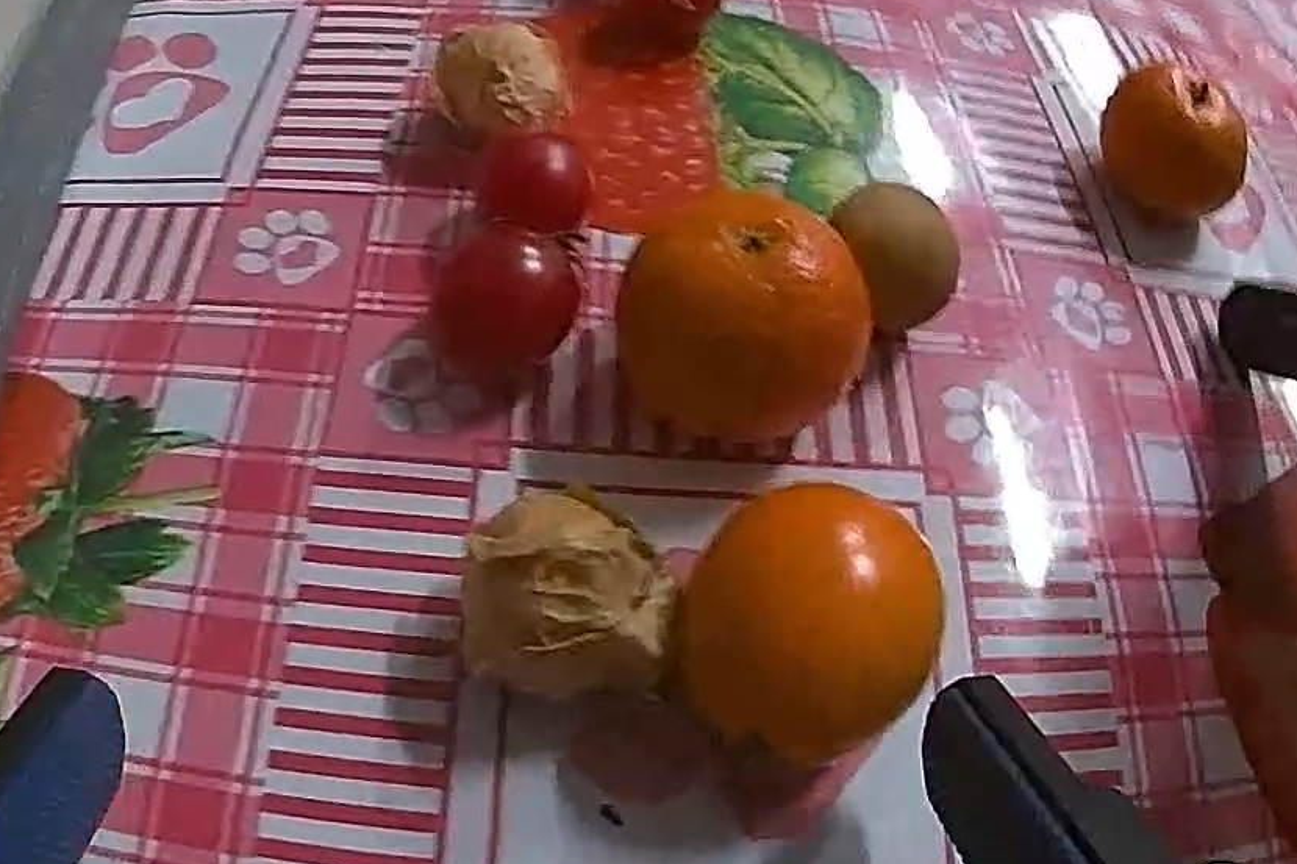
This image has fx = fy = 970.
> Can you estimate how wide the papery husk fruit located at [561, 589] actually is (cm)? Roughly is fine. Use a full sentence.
The span of the papery husk fruit located at [561, 589] from edge to edge is 3 centimetres.
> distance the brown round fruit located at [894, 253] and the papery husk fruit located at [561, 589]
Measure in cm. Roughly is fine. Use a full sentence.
A string stretched from the brown round fruit located at [894, 253] to the papery husk fruit located at [561, 589] would measure 8 centimetres.
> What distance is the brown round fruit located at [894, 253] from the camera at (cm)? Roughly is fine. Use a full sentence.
The brown round fruit located at [894, 253] appears at a camera distance of 15 centimetres.
